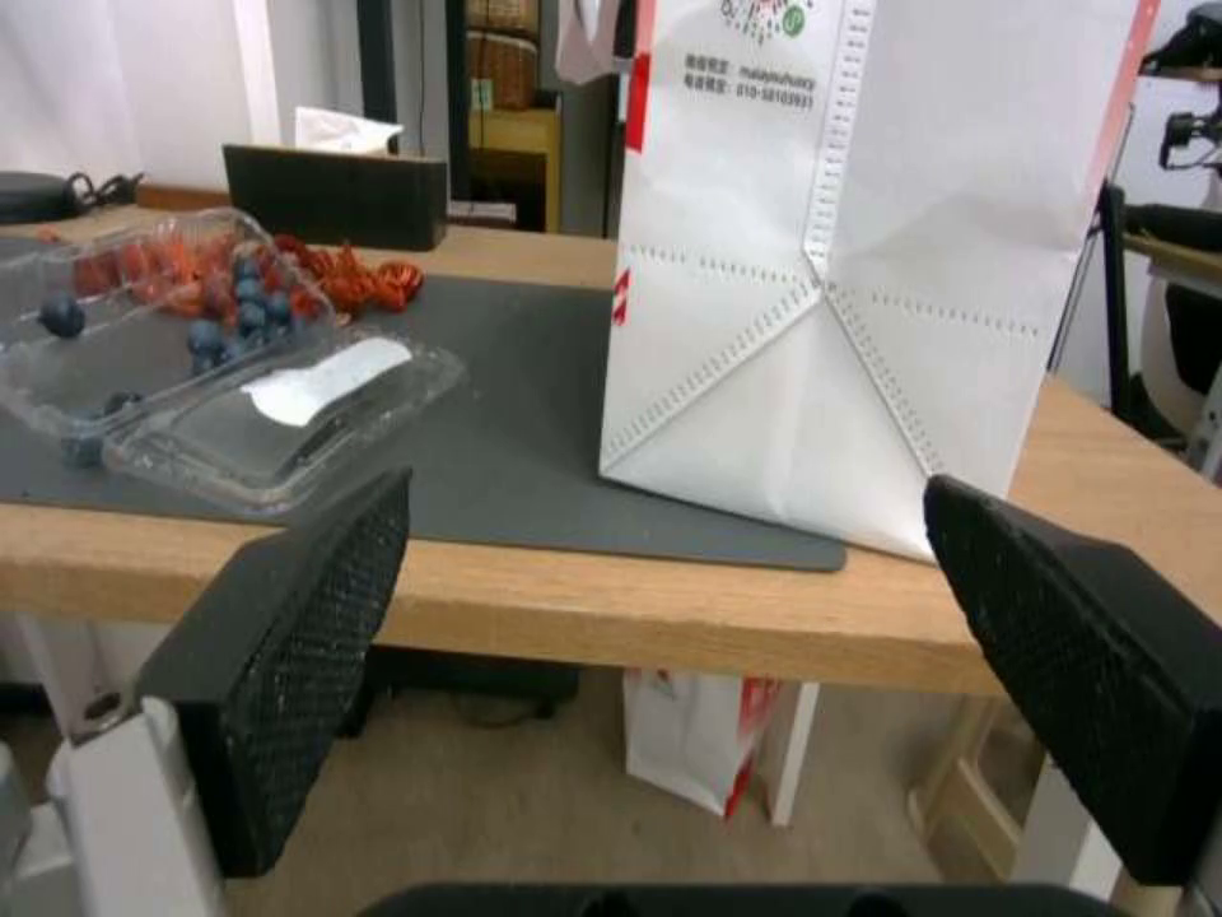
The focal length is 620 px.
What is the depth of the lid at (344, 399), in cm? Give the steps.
Real size ≈ 20.3 cm
Edge pixels: (170, 484), (445, 351)
Size in the image = √((445 − 170)² + (484 − 351)²) = 305 px
Depth = focal length × real size / size in the image = 620 × 20.3 / 305 = 41.3 cm
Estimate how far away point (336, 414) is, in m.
0.390
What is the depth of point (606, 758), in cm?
122.7
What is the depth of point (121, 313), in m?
0.497
